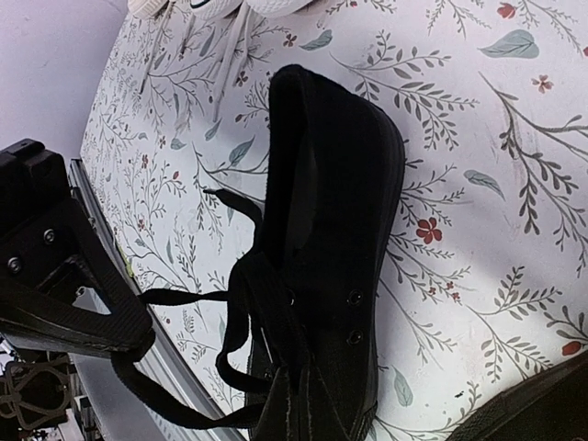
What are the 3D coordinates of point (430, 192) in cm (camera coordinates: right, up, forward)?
(7.1, 1.4, 15.5)

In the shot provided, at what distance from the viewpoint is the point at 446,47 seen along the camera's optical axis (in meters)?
0.146

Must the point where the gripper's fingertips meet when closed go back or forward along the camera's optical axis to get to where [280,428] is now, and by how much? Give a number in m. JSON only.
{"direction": "back", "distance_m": 0.033}

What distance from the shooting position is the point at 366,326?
13.7 cm

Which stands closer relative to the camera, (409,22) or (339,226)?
(339,226)

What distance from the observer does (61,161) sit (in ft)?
0.374

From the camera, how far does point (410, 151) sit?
0.531ft

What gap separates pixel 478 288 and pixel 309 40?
19.7 cm

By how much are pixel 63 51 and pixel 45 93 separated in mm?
99

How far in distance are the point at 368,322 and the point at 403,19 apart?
17.7 centimetres

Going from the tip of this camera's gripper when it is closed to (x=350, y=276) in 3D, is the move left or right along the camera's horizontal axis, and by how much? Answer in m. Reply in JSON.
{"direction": "right", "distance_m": 0.022}

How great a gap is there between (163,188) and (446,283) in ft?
0.935

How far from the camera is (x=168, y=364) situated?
315mm

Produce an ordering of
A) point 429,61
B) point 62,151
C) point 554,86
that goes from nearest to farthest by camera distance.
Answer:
point 554,86, point 429,61, point 62,151

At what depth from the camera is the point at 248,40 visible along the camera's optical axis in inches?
9.38

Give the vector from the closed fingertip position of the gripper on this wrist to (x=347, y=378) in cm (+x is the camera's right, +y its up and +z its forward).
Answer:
(2.4, -2.4, 4.3)

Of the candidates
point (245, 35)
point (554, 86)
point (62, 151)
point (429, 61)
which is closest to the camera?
point (554, 86)

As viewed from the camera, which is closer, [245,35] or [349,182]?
[349,182]

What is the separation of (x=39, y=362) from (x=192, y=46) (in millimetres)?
2609

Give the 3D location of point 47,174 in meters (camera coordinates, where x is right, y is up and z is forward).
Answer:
(-0.111, 0.020, 0.109)

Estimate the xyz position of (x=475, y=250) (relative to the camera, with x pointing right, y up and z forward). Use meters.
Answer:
(0.091, -0.016, 0.140)

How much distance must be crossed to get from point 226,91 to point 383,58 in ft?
0.474

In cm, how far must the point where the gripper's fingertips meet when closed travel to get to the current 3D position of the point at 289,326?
3.3

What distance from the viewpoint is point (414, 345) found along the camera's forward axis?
0.514 feet

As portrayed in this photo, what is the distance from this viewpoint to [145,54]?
37.9cm

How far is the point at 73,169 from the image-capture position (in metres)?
0.593
